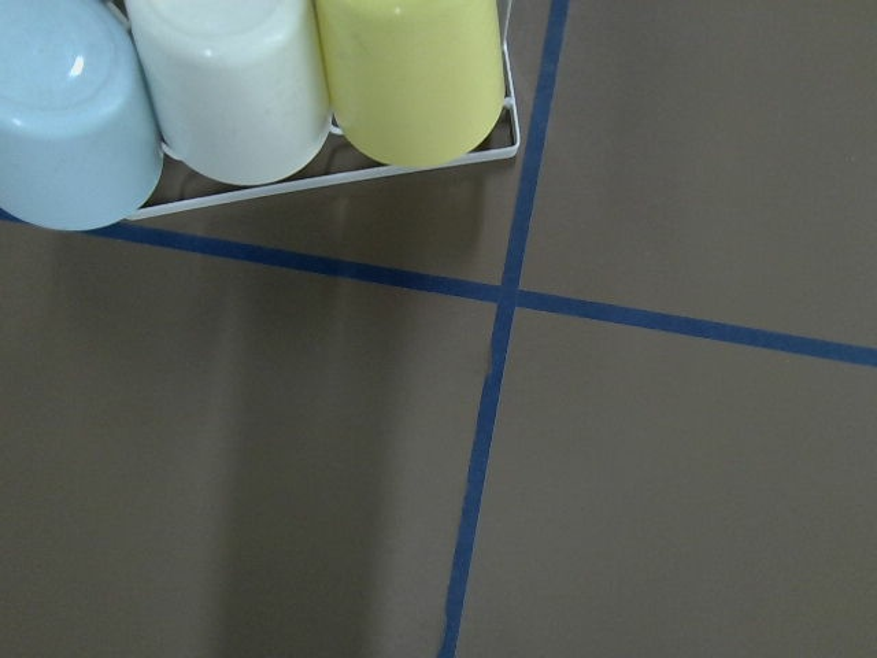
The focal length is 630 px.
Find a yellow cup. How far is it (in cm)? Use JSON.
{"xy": [410, 70], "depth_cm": 22.0}
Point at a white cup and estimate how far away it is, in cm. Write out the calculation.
Pixel: (232, 84)
Opposite edges: (150, 100), (323, 71)
Size in pixels = √((323 − 150)² + (100 − 71)²) = 175 px
Actual size ≈ 6.3 cm
Depth = focal length × actual size / size in pixels = 630 × 6.3 / 175 = 22.7 cm
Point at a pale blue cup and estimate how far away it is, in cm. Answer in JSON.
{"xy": [70, 125], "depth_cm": 20.5}
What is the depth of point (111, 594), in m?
0.360
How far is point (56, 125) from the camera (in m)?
0.203
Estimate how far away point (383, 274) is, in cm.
35.6
